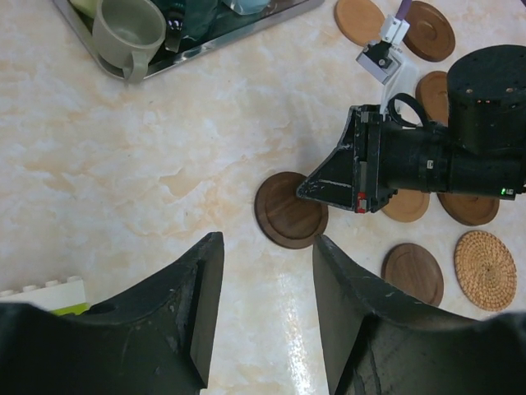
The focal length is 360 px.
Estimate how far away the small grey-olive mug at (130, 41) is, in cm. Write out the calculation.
Actual size ≈ 6.6 cm
Edge pixels: (94, 41), (163, 41)
Size in pixels = 163 - 94 = 69 px
Depth = focal length * actual size / size in pixels = 360 * 6.6 / 69 = 34.4 cm
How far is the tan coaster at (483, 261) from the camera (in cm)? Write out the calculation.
Actual size ≈ 10.4 cm
Edge pixels: (485, 232), (485, 309)
Size in pixels = 309 - 232 = 77 px
Depth = focal length * actual size / size in pixels = 360 * 10.4 / 77 = 48.6 cm
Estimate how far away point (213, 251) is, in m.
0.121
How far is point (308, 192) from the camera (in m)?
0.392
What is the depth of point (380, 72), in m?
0.317
